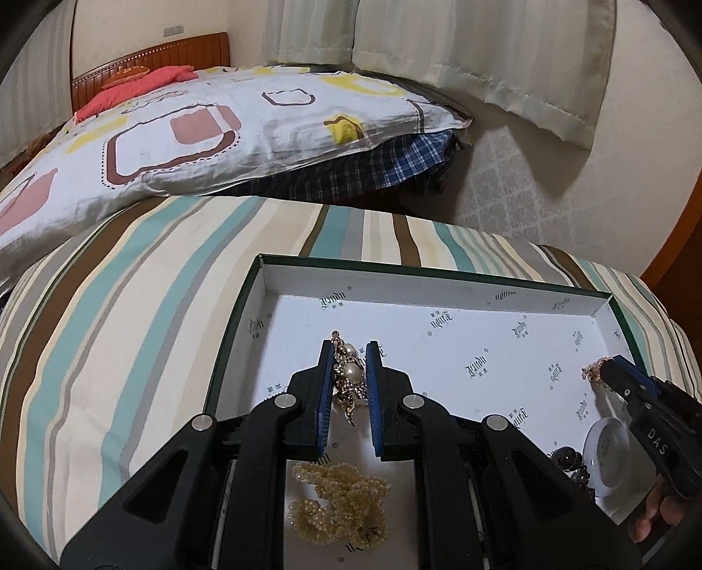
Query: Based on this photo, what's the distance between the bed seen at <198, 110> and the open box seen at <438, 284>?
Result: 0.556 m.
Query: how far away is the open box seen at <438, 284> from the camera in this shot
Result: 0.176 m.
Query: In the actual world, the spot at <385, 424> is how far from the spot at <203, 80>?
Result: 1.522 m.
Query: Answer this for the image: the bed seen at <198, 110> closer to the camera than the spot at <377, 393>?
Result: No.
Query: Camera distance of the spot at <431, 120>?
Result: 0.603 m.
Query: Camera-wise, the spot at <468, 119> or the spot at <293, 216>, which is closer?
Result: The spot at <293, 216>.
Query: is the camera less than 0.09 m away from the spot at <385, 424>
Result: Yes.
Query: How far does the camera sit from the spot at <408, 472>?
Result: 0.114 m.
